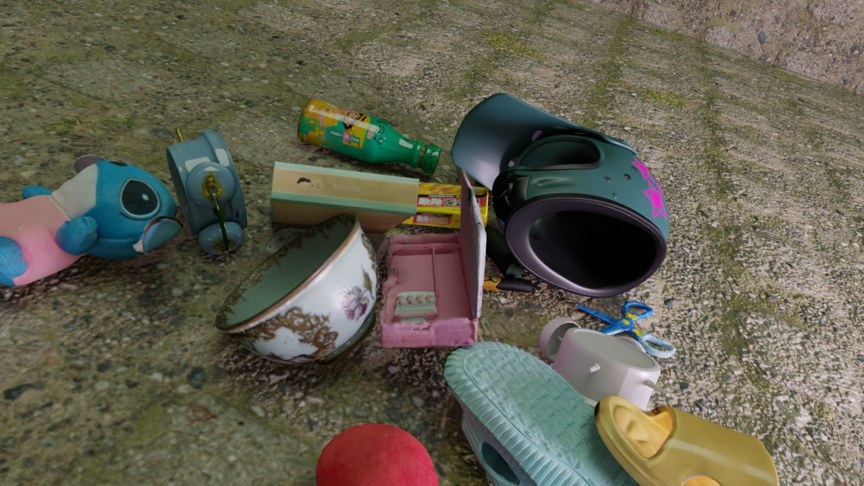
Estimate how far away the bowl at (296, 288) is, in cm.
58.0
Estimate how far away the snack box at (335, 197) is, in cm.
68.4
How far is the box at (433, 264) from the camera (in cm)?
63.7
